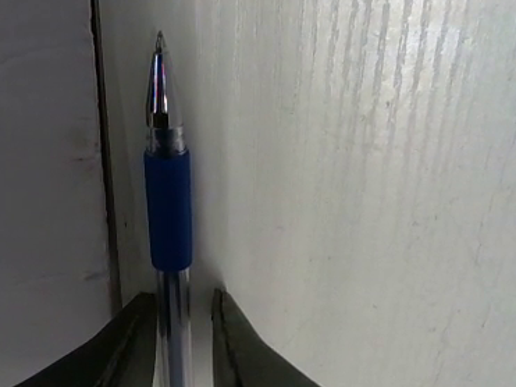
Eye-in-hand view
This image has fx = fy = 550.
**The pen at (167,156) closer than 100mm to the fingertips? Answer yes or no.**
yes

